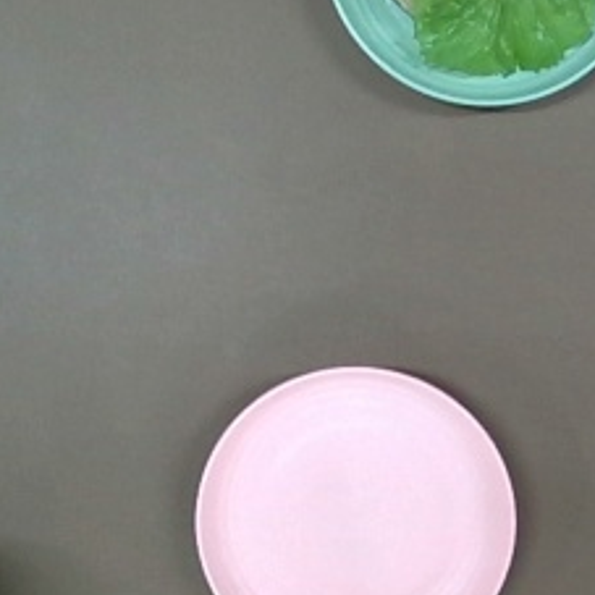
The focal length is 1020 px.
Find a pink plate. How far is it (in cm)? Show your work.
Location: (355, 512)
Endpoints: (197, 521), (515, 521)
Span in the image = 515 − 197 = 318 px
Physical span ≈ 20.0 cm
Distance = focal length × physical span ÷ span in the image = 1020 × 20.0 ÷ 318 = 64.2 cm
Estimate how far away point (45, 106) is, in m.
0.629
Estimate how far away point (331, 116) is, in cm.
63.1
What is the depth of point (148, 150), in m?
0.632
